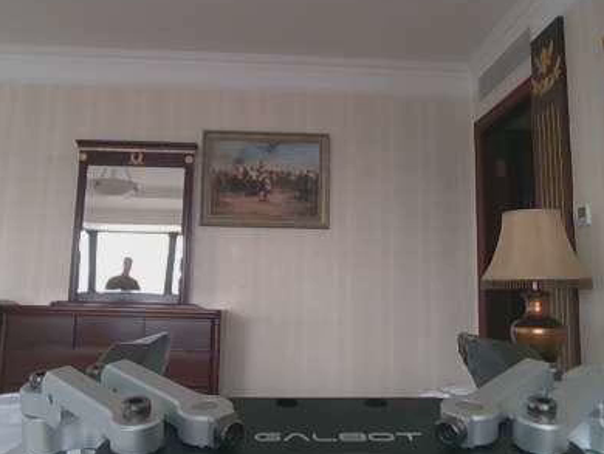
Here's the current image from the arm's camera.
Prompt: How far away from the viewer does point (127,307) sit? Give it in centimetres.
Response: 319.4 cm.

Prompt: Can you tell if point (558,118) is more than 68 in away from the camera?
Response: Yep.

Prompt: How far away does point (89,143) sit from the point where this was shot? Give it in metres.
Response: 3.667 m.

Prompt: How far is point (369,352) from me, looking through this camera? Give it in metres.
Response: 3.727 m.

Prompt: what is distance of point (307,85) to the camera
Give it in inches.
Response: 154.1 in.

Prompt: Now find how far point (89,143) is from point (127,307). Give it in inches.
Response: 44.1 in.

